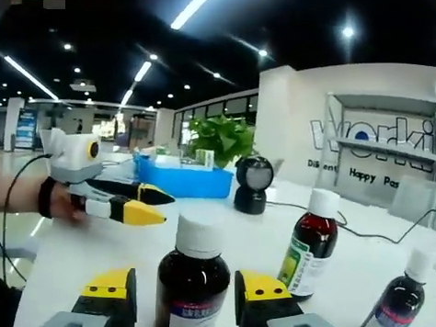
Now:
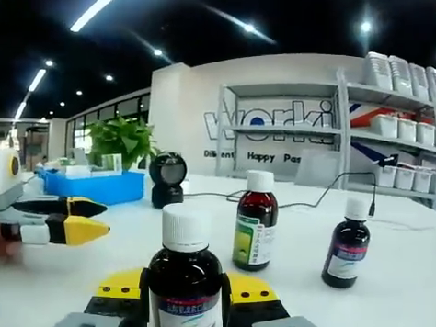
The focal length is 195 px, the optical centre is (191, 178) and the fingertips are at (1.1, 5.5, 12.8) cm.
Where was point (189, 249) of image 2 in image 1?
[198, 255]
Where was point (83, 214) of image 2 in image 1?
[147, 201]
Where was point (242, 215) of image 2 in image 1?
[295, 237]
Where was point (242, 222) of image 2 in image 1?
[293, 245]
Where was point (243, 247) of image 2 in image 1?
[287, 272]
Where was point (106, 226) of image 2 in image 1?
[162, 216]
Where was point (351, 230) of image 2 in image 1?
[405, 291]
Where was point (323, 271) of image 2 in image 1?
out of view
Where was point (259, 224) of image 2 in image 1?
[308, 252]
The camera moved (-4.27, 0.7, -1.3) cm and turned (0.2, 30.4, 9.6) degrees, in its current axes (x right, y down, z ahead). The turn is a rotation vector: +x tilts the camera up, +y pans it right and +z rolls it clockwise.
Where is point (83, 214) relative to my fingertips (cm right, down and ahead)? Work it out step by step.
In image 1: (147, 201)
Lens distortion: too large to triangulate
Depth ≈ 23.0 cm
Right of the camera ≈ -14.6 cm
Down from the camera ≈ 4.8 cm
From the fingertips = (right, down, depth) - fingertips = (-14.6, 4.8, 23.0) - (1.1, 5.5, 12.8) = (-15.7, -0.7, 10.2) cm
Between the fingers? no
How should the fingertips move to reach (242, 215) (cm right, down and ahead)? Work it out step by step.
In image 1: (295, 237)
Lens distortion: too large to triangulate
Depth ≈ 20.2 cm
Right of the camera ≈ 5.4 cm
Down from the camera ≈ 4.0 cm
From the fingertips = (right, down, depth) - fingertips = (5.4, 4.0, 20.2) - (1.1, 5.5, 12.8) = (4.3, -1.5, 7.4) cm
Between the fingers? no
